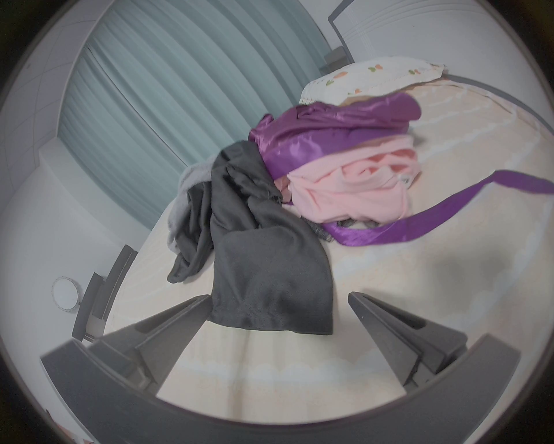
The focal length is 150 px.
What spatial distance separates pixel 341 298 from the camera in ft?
0.34

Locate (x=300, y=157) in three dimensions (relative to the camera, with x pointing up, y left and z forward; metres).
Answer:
(0.077, -0.029, 0.166)

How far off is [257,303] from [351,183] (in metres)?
0.14

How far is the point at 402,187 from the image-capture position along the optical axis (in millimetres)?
104

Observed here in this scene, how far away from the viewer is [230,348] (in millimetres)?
122

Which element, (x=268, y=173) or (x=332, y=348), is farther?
(x=268, y=173)

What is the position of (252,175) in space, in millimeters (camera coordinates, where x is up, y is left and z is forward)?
(70, 36, 217)

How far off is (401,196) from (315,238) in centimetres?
8.9

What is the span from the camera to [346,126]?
0.471 feet

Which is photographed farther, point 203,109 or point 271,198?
point 203,109

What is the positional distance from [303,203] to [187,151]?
1606 millimetres

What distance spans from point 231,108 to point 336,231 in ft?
4.58

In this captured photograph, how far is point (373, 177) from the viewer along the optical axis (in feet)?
0.35

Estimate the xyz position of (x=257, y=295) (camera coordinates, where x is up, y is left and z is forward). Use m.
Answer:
(-0.069, 0.018, 0.133)

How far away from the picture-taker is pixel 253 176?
0.720ft

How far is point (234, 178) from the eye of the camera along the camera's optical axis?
0.23m

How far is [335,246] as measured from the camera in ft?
0.45

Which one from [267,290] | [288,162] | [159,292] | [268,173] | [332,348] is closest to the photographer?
[332,348]

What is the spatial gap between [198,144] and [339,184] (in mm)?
1550

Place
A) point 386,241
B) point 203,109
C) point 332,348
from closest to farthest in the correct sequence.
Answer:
1. point 332,348
2. point 386,241
3. point 203,109

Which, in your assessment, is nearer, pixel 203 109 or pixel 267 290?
pixel 267 290

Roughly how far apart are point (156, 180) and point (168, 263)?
1734mm

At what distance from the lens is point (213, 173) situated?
0.25m
